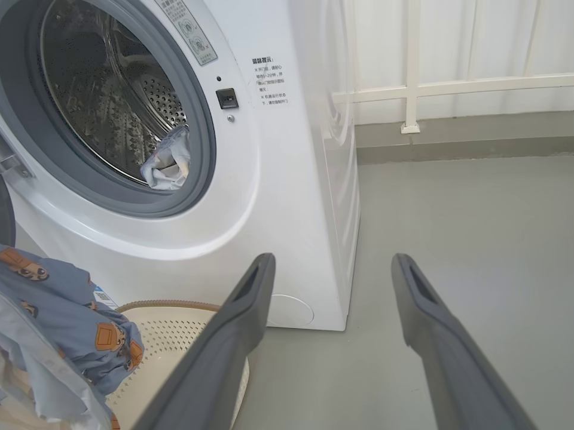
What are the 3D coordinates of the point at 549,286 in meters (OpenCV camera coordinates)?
(0.509, 0.141, 0.506)

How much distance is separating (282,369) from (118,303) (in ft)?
1.238

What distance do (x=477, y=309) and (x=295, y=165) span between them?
455mm

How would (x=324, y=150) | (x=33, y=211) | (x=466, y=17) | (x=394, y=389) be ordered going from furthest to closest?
(x=466, y=17) > (x=33, y=211) > (x=394, y=389) > (x=324, y=150)

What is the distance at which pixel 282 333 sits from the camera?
0.584m

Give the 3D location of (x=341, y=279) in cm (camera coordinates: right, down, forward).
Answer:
(9.1, 10.9, 48.9)

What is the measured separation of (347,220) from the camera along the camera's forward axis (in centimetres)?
55.9

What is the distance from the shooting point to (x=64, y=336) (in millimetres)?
333

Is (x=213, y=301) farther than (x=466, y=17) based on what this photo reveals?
No

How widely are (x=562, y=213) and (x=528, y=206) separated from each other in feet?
0.242

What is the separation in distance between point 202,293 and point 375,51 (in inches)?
35.30

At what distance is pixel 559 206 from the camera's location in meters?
0.656

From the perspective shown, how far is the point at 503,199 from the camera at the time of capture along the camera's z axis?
0.728 meters

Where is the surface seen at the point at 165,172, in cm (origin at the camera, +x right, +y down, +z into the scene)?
(-21.3, -7.6, 54.9)

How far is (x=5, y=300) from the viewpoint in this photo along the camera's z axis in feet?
0.936

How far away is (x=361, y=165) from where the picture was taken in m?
1.048

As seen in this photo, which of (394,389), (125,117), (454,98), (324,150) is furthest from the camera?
(454,98)

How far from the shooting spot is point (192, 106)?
1.148 ft

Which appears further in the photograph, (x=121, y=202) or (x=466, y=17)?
(x=466, y=17)

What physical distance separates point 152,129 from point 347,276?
58.2 centimetres

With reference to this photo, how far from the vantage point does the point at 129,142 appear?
2.290ft

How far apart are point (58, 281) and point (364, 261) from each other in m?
0.547

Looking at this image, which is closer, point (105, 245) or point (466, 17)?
point (105, 245)
